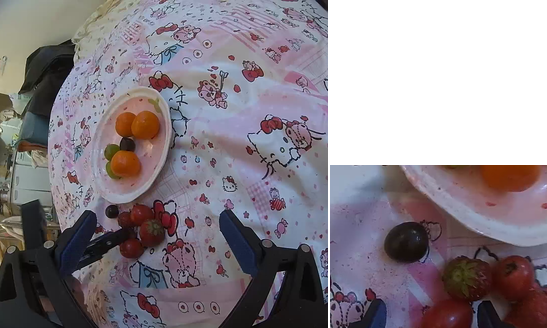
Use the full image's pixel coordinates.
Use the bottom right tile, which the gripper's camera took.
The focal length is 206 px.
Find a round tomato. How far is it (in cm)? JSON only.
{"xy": [513, 277], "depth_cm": 12.2}
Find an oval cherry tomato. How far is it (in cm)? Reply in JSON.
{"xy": [446, 322], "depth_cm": 11.1}
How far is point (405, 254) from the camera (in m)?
0.11
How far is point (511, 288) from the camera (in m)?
0.12
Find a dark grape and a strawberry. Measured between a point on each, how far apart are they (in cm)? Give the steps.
Dark grape: pixel (406, 242), depth: about 11.3 cm
Strawberry: pixel (466, 278), depth: about 11.6 cm
Gap in the image plane: about 4.0 cm
Depth gap = 11.6 - 11.3 = 0.3 cm
Total distance = sqrt(gap in the image plane^2 + depth gap^2) = sqrt(4.0^2 + 0.3^2) = 4.0 cm
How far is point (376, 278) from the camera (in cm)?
11.7
